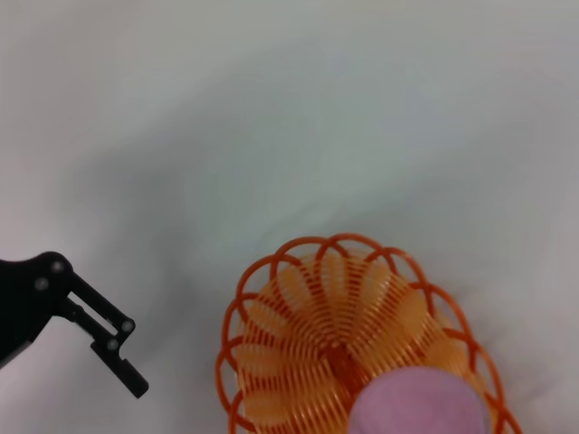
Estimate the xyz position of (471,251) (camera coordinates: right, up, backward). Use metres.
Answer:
(0.095, -0.018, -0.297)

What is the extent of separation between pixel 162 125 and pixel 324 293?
188 millimetres

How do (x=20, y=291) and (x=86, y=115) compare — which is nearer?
(x=20, y=291)

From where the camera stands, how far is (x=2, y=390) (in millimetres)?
332

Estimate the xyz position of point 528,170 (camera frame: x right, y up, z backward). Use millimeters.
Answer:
(130, 27, -309)

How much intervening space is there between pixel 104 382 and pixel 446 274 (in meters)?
0.203

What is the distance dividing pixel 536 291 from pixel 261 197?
0.166m

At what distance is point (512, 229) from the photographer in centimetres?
29.7

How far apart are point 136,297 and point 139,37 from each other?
0.717 feet

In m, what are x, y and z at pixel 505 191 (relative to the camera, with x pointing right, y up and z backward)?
(0.117, 0.015, -0.307)

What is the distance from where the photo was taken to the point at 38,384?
0.327 metres

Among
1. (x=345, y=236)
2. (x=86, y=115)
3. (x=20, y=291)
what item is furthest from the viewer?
(x=86, y=115)

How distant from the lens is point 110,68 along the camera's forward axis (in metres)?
0.430

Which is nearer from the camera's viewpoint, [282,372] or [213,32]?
[282,372]

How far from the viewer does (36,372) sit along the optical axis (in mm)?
331

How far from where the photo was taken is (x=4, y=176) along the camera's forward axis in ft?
1.340

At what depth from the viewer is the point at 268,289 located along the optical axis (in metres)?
0.282

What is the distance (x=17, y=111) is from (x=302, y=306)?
300mm

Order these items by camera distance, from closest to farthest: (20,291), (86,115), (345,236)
(20,291), (345,236), (86,115)

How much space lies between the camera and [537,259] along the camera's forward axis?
0.942 feet

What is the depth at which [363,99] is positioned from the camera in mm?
358

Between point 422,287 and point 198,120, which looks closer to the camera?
point 422,287

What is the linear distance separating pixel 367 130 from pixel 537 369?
16.7cm
